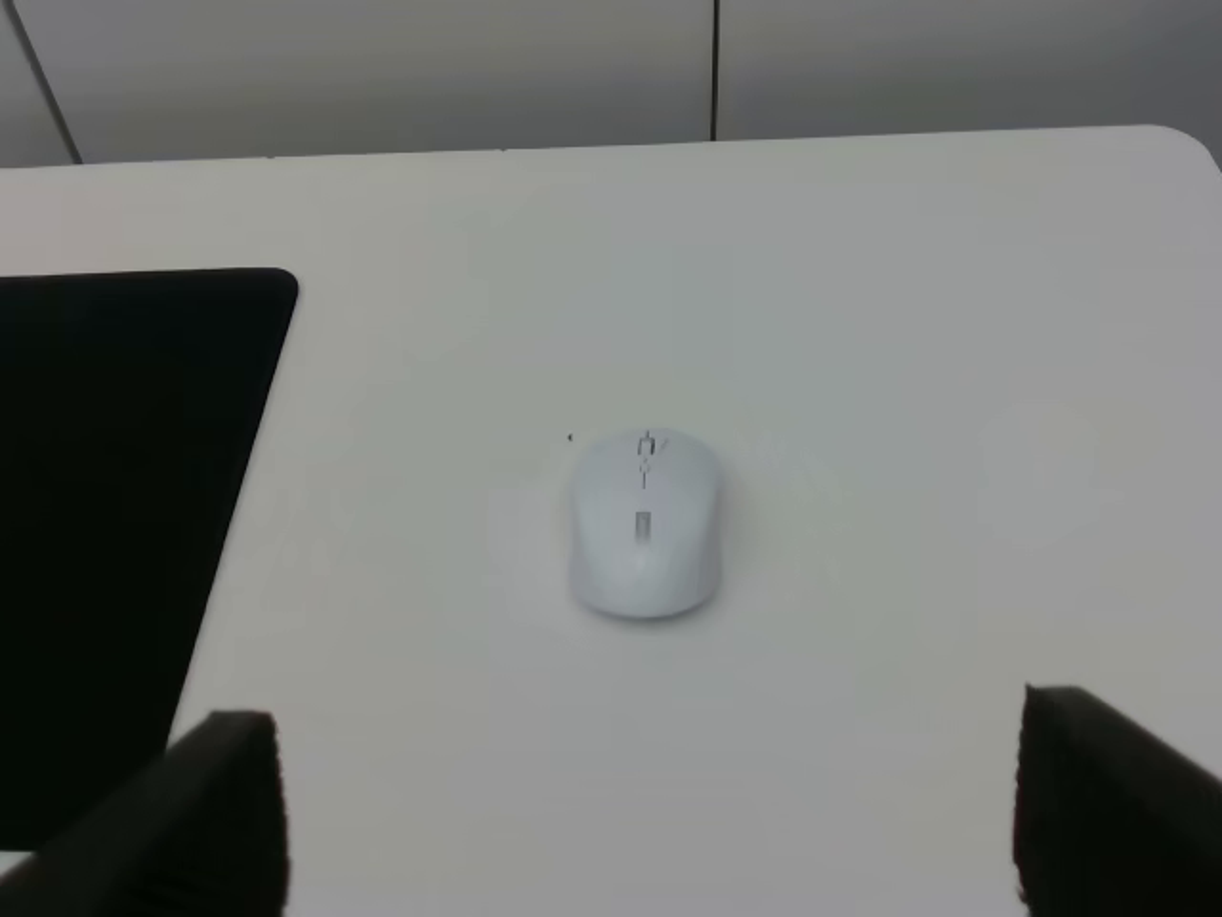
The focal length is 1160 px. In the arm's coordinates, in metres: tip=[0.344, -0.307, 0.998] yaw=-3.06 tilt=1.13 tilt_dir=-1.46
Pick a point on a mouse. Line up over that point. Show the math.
Mouse: pixel (646, 520)
Where the gripper would land: below the picture
Error right in the picture: about 0.006 m
Error up in the picture: about 0.232 m
Picture right, in the arm's axes = (cos(yaw), sin(yaw)) = (cos(-3.06), sin(-3.06)) = (-0.997, -0.082)
Picture up, in the arm's axes = (-sin(yaw), cos(yaw)) = (0.082, -0.997)
Move = error right * picture right + error up * picture up = 0.006 * (-0.997, -0.082) + 0.232 * (0.082, -0.997) = (0.013, -0.232) m
Target = tip + move = (0.344, -0.307) + (0.013, -0.232) = (0.357, -0.539) m
Length of the move = sqrt(0.013^2 + (-0.232)^2) = 0.232 m
Lined up before the move (within 0.02 m)? 0.232 >= 0.02, so no
